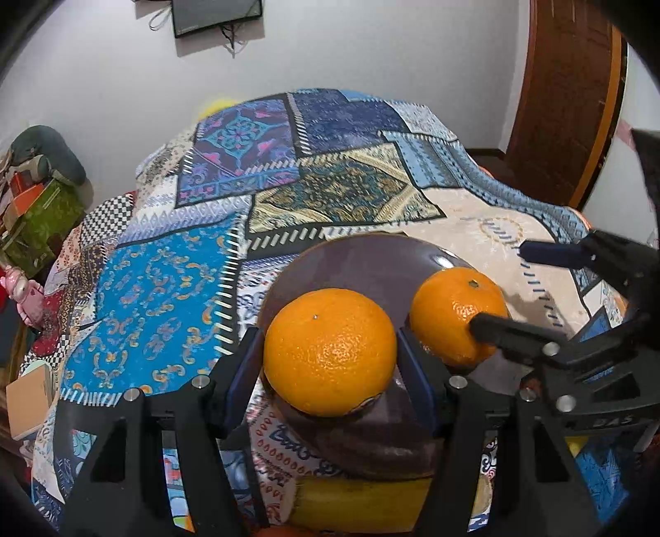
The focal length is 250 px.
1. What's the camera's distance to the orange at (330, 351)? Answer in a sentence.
The camera sees the orange at (330, 351) at a depth of 9.6 cm.
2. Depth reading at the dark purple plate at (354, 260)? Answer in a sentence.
The image puts the dark purple plate at (354, 260) at a depth of 21.2 cm.
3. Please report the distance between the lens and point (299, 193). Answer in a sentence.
From the viewpoint of this photo, point (299, 193) is 32.9 cm away.
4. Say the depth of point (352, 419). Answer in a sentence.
The camera's distance to point (352, 419) comes out to 13.1 cm.
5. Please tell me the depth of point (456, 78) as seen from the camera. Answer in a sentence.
Point (456, 78) sits 117.0 cm from the camera.
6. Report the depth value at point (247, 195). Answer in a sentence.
The camera's distance to point (247, 195) comes out to 35.0 cm.
